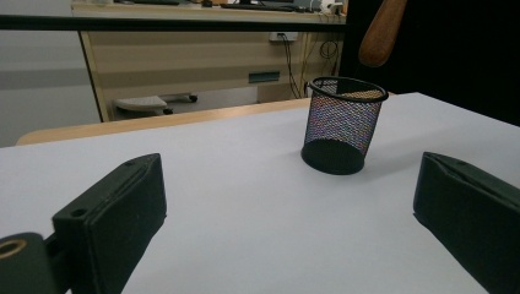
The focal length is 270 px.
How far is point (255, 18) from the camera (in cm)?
137.4
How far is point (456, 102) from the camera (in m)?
0.99
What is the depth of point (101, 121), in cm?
130.7
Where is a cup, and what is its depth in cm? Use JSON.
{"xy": [347, 99], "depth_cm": 27.6}
